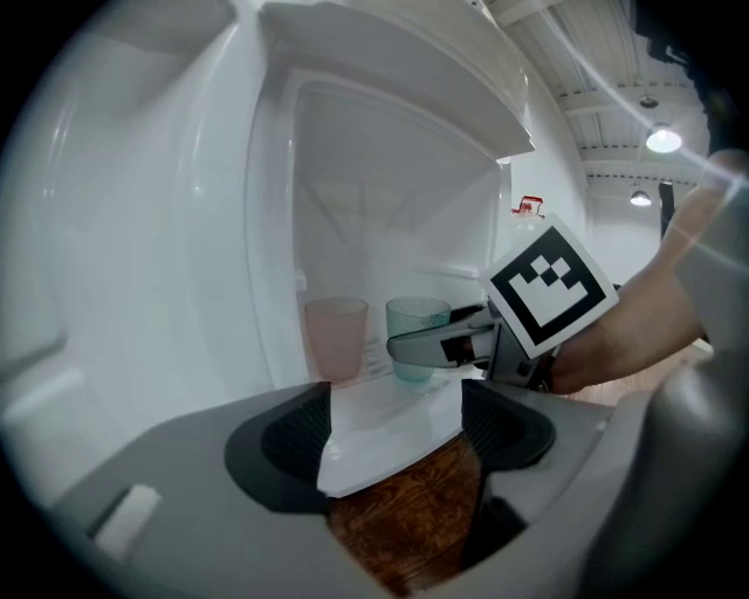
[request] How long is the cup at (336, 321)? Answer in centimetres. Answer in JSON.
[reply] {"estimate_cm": 11.2}
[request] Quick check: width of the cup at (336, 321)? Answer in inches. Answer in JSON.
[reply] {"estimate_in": 2.6}
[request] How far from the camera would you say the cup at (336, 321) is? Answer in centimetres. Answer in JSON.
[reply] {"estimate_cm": 19.0}
